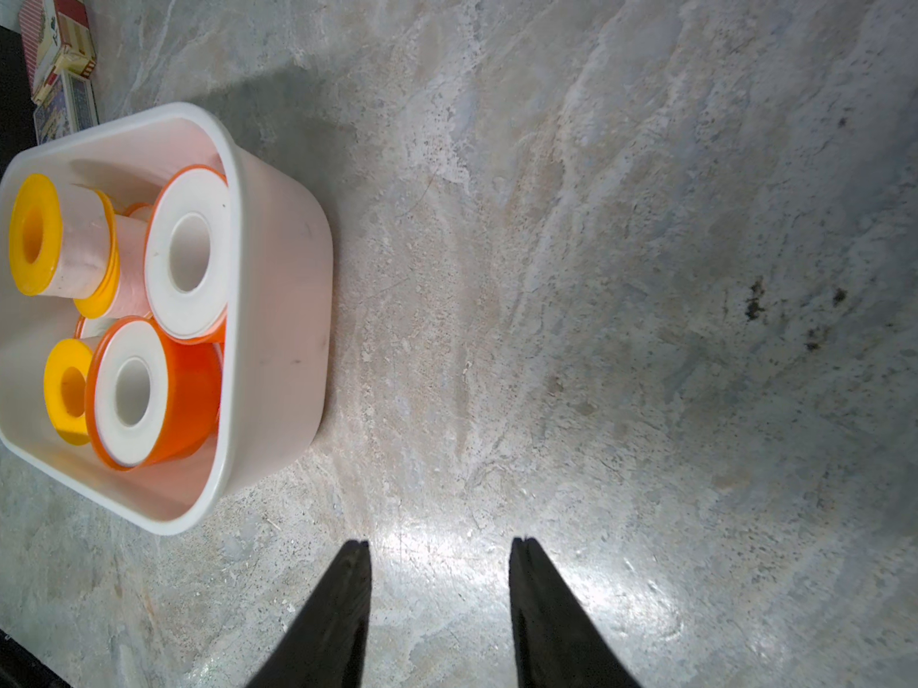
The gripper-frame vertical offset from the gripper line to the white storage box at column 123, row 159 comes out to 77 millimetres up.
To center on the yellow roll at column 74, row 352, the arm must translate left.
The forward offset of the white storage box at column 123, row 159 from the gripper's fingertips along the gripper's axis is 157 millimetres.
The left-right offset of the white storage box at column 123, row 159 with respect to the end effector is 163 millimetres to the left.
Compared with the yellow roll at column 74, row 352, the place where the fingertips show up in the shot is lower.
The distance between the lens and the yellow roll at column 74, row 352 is 225 millimetres.
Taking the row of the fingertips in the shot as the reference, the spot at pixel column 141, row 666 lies below it.
